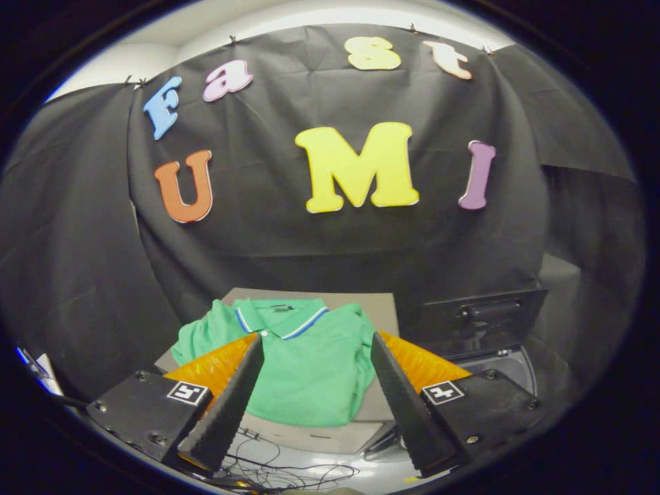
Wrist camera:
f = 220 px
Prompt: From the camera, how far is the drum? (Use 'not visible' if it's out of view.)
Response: not visible

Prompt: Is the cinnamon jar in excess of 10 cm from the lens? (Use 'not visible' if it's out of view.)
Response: not visible

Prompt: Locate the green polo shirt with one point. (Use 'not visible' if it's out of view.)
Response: [308, 371]

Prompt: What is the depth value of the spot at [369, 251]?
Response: 75.7 cm

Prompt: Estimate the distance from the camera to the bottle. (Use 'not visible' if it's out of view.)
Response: not visible

